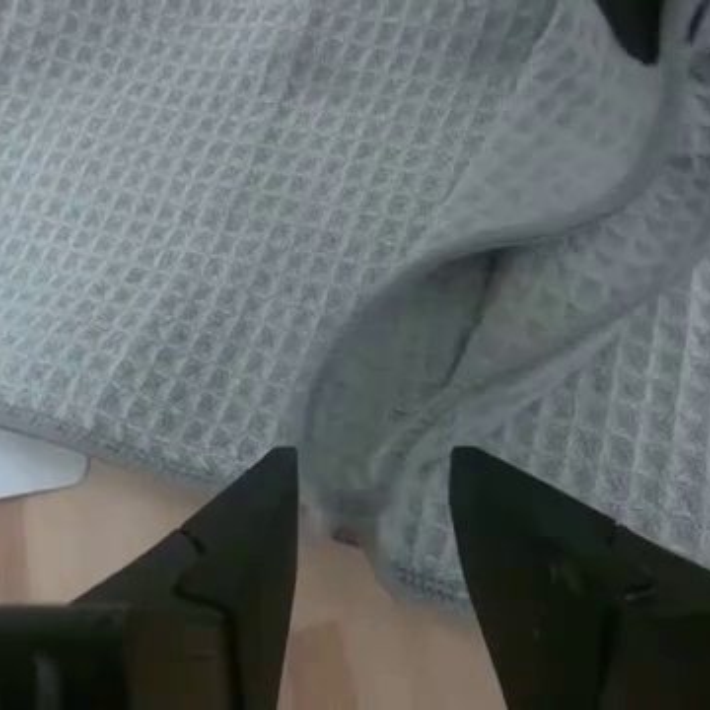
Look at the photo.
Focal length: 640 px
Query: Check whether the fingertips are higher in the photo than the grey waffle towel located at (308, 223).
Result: No.
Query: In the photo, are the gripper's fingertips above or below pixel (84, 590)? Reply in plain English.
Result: The gripper's fingertips appear above pixel (84, 590) in the photo.
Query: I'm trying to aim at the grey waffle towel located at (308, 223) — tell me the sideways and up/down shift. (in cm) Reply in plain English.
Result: The end effector points straight at the grey waffle towel located at (308, 223) after shifting 1.2 cm to the left and 2.9 cm up.
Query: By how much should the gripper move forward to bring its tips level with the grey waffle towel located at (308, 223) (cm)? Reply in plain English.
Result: Along the tool axis, the grey waffle towel located at (308, 223) sits beyond the tool tip by 8.0 cm.
